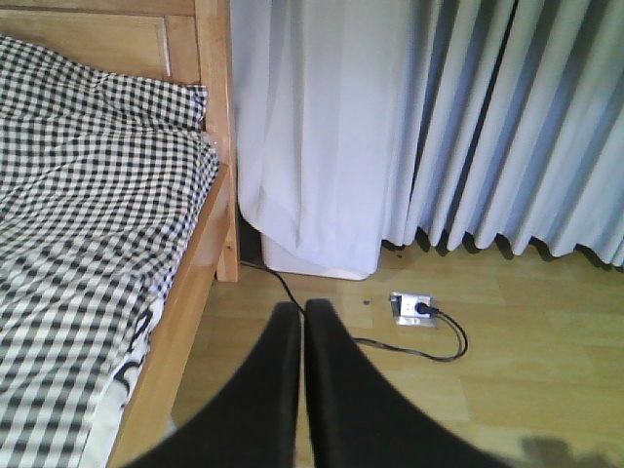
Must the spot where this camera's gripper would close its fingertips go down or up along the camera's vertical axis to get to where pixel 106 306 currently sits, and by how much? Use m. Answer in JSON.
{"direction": "down", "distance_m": 0.084}

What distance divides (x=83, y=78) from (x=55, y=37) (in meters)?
0.112

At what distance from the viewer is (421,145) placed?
4.564 ft

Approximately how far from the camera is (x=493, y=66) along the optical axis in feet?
4.040

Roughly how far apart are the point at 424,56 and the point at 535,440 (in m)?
0.931

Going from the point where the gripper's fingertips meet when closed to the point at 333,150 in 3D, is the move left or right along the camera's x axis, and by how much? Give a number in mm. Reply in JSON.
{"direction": "right", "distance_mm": 83}

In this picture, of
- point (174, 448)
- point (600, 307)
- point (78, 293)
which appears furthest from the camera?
point (600, 307)

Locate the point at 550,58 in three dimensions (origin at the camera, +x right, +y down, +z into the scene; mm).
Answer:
(623, -389, 1224)

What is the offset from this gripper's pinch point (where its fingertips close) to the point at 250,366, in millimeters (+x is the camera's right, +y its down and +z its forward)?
(-10, -3, -33)

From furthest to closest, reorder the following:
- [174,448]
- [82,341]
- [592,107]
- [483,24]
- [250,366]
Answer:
[592,107], [483,24], [82,341], [250,366], [174,448]

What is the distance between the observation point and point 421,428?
0.222ft

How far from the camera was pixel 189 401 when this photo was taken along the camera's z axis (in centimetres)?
111.9

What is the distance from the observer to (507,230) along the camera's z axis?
5.200 feet

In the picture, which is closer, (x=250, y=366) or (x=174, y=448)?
(x=174, y=448)

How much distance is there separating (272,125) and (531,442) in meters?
0.948

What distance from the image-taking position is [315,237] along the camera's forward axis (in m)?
1.334

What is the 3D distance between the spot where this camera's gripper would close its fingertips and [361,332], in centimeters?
123.6

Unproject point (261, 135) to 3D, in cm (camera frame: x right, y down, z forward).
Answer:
(-10.3, -20.2, 124.7)

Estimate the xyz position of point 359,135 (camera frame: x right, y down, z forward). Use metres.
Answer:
(0.147, -0.199, 1.233)

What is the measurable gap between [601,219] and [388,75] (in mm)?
879

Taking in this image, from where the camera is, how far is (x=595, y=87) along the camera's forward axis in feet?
4.128

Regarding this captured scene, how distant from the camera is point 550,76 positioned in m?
1.256

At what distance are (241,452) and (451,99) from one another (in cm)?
133.5

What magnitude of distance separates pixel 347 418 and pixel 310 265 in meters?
1.380

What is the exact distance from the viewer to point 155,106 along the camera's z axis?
107.5cm

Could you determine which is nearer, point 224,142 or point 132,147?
point 132,147

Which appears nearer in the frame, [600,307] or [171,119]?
[171,119]
